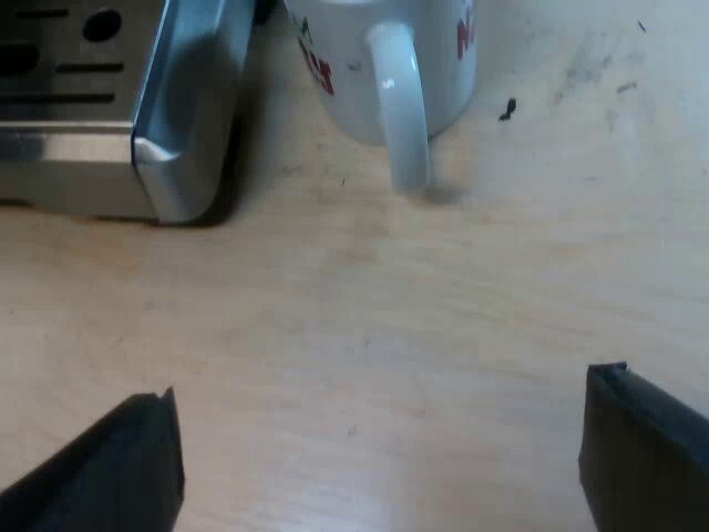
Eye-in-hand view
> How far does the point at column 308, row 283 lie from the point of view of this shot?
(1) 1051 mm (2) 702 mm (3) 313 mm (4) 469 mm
3
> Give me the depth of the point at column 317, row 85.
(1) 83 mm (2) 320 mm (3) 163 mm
2
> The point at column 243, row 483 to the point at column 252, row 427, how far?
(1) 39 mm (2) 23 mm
2
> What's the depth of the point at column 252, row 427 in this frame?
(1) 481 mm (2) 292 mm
2
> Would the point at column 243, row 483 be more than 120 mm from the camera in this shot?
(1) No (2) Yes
2
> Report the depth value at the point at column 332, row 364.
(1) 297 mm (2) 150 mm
1
